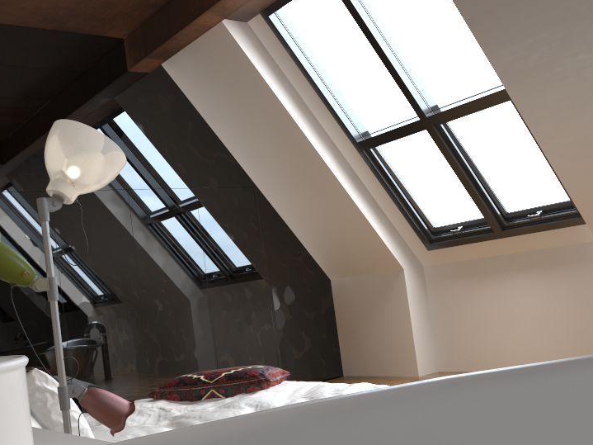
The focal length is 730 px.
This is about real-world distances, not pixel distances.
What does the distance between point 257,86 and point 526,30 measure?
8.25 ft

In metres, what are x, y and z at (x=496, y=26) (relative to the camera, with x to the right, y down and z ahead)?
(1.24, -1.22, 4.52)

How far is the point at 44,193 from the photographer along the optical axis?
6.03 meters

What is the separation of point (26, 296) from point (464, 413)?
6027 millimetres

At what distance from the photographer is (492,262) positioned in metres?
6.24

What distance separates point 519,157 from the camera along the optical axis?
5.46m

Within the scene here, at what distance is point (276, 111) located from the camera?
20.7ft

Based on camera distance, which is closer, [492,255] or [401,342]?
[492,255]

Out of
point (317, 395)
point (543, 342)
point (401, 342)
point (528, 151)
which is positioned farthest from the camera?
point (401, 342)

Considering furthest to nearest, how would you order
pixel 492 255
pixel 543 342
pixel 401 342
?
pixel 401 342 → pixel 492 255 → pixel 543 342

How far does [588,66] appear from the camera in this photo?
4.32 metres

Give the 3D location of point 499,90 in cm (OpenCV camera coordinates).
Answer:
(142, -92, 506)

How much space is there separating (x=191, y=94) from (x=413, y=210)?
90.9 inches

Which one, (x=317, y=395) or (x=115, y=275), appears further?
(x=115, y=275)

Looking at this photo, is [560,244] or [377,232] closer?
[560,244]

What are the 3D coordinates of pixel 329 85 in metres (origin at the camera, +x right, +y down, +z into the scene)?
(0.28, -1.14, 6.13)

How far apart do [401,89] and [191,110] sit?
7.37 ft

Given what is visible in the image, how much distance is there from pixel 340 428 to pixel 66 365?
6.09 meters

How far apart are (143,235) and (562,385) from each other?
642 centimetres

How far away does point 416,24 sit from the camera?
5198 millimetres

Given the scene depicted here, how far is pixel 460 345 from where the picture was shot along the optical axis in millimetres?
6575

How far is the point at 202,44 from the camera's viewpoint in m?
6.31

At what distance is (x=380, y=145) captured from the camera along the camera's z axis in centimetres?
625
